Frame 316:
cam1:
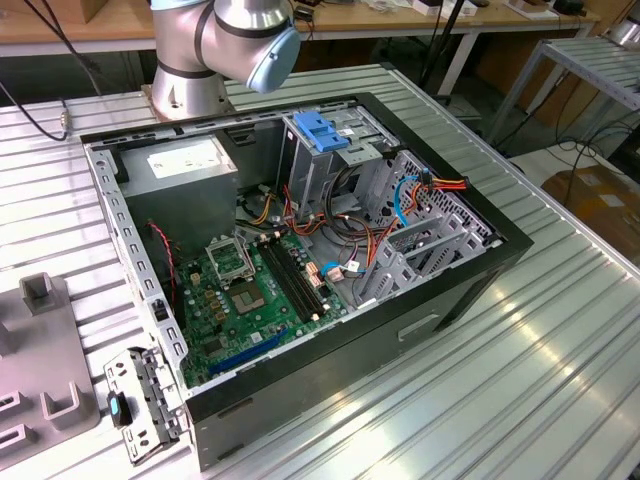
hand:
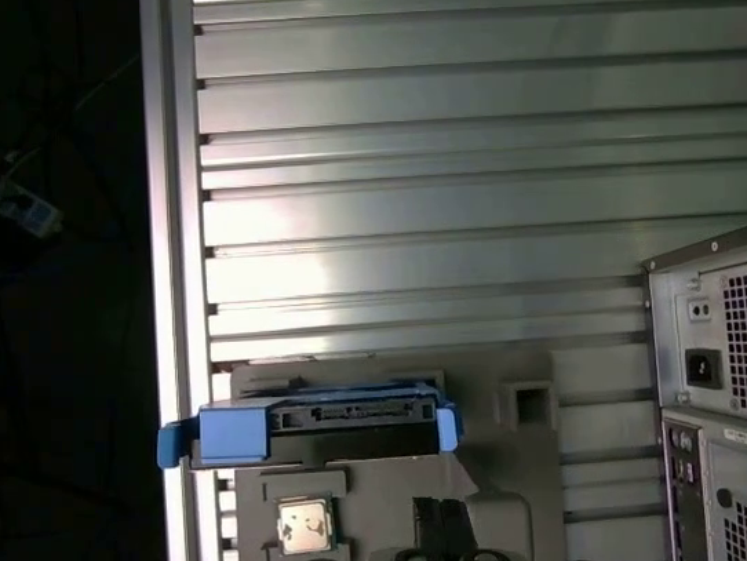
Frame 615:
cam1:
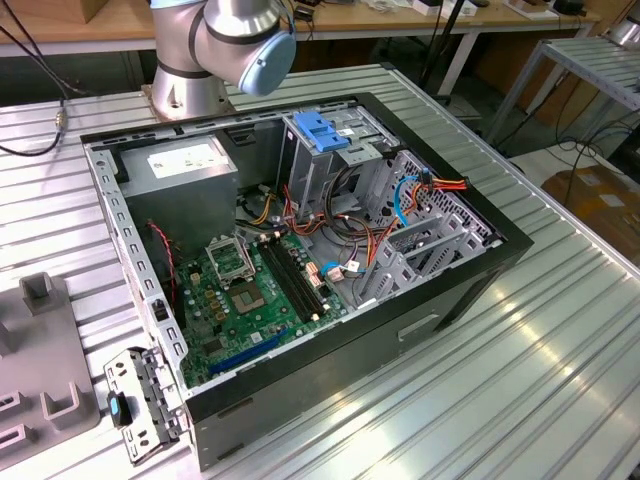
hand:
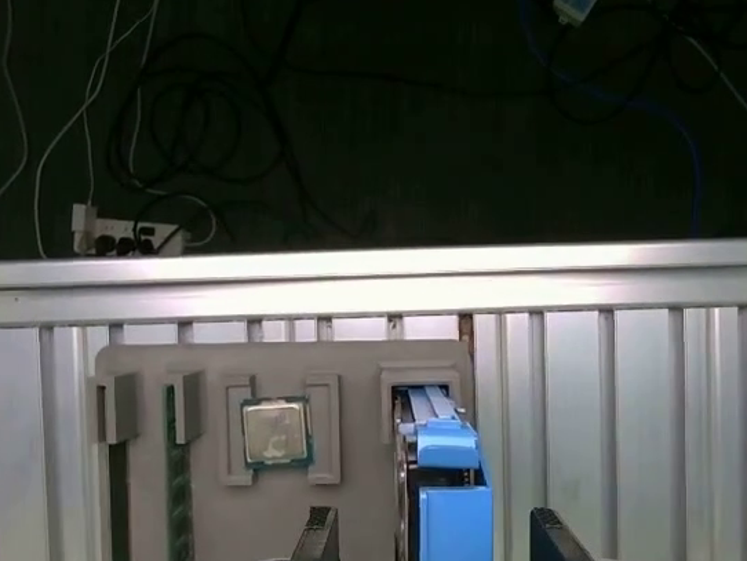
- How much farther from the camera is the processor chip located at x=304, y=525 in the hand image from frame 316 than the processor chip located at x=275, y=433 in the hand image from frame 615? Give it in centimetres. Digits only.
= 5.8
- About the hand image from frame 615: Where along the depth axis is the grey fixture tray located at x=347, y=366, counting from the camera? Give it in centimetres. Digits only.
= 30.0
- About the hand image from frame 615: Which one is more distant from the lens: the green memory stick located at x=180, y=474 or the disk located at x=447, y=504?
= green memory stick
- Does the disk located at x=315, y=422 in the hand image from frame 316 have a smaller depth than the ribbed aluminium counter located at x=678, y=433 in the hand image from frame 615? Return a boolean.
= True
